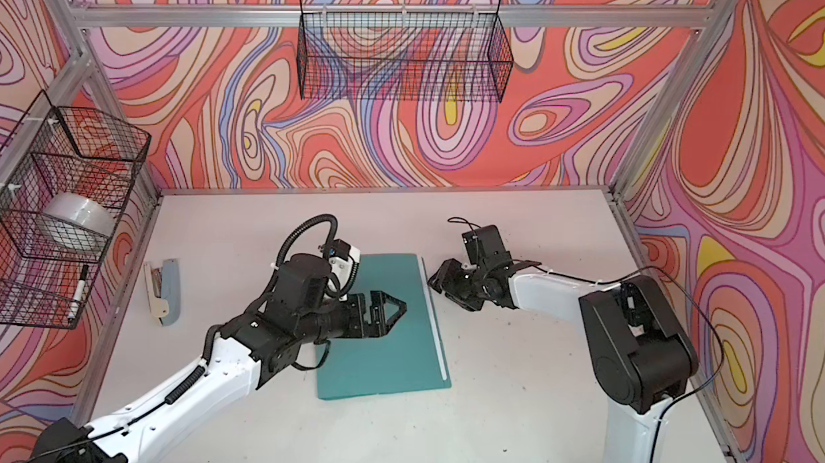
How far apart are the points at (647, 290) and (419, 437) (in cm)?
47.1
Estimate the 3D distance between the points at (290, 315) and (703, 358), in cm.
86.7
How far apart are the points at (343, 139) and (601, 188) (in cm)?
68.6
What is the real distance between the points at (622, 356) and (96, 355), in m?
0.95
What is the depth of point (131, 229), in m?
1.19
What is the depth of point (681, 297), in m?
1.04
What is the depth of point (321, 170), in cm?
123.4
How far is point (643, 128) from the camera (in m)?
1.15
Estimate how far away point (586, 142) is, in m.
1.19
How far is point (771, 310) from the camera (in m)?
0.81
